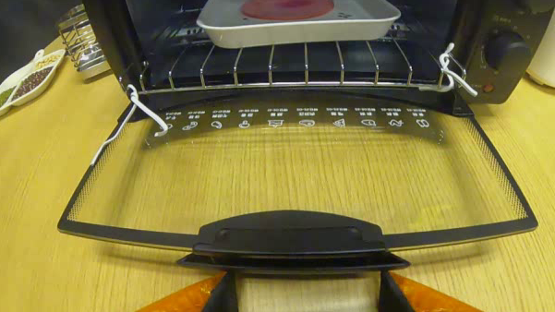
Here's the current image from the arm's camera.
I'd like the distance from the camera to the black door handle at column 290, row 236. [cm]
12.5
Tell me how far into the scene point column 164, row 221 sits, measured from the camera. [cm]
18.6
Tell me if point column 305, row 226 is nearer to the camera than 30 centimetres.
yes
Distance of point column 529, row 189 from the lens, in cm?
17.1
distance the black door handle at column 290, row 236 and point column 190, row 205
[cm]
9.3
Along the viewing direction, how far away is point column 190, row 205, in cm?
19.3
